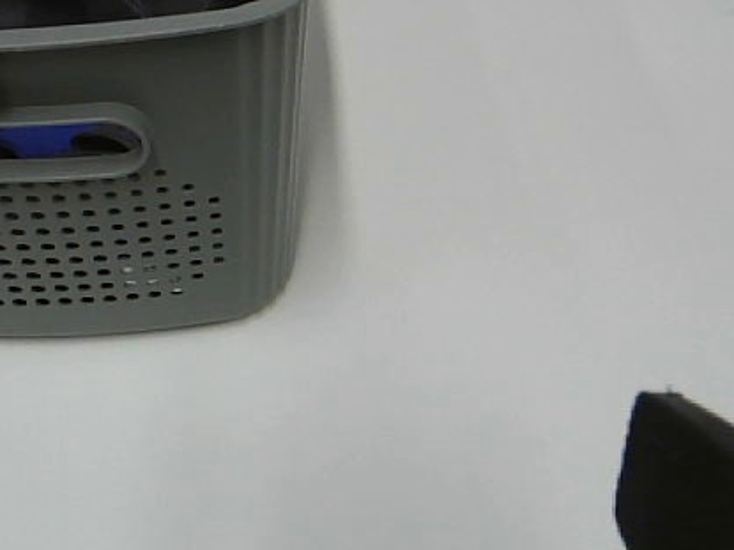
> Is the gripper pointing at the basket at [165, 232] tightly enough, meaning within 3 centimeters?
nope
> Along the viewing direction, how far away is the basket? Measure in cm.
36.1 centimeters
